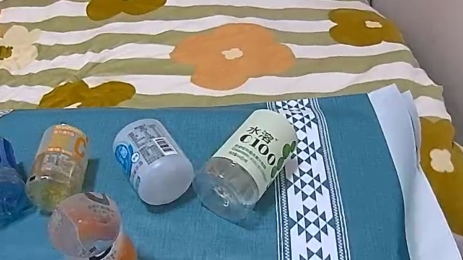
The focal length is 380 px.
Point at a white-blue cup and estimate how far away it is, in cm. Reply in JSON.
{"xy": [152, 160], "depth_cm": 35.8}
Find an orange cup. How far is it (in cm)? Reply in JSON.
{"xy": [96, 246], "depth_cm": 27.4}
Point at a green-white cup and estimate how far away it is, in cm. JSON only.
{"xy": [248, 165], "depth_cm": 34.8}
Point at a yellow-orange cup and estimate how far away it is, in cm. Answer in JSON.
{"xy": [59, 168], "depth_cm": 36.7}
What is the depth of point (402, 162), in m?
0.388
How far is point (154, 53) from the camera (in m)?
0.911
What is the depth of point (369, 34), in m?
0.905
